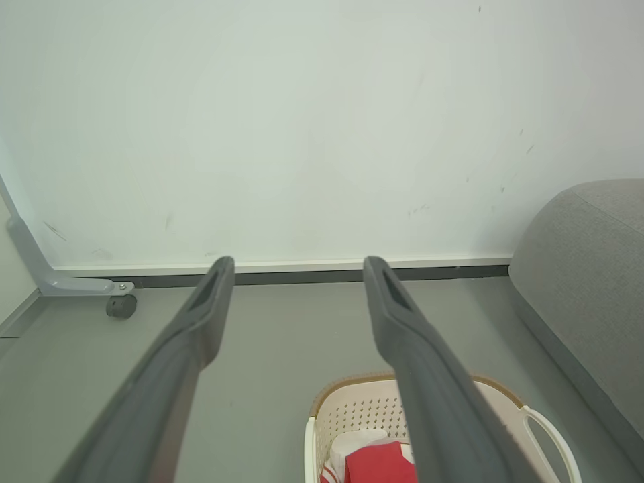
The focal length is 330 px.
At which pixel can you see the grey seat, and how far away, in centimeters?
[618,296], 49.1 centimeters

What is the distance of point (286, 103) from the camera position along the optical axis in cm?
61.5

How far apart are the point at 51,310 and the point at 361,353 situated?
72.2 cm

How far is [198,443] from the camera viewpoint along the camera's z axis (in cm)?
49.6

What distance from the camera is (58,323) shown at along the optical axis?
66.6 cm

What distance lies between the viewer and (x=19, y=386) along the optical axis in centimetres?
53.8

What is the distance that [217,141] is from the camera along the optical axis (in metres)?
0.632

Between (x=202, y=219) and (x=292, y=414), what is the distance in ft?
1.459

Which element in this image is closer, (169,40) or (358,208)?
(169,40)

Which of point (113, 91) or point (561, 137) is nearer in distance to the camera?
point (113, 91)

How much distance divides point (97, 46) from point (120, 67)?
1.80 inches

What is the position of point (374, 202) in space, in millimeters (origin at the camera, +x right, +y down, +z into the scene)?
(119, -88, 740)

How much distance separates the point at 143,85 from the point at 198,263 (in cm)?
39.1

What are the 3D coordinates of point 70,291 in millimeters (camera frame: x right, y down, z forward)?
(-550, 109, 656)

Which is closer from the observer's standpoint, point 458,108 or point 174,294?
point 458,108

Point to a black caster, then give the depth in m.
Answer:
[121, 304], 0.670 m

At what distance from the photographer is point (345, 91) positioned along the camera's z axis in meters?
0.618

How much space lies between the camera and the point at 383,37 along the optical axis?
0.581 meters

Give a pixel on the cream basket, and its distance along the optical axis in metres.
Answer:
(510, 402), 0.449 metres

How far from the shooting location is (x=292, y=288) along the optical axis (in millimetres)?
822
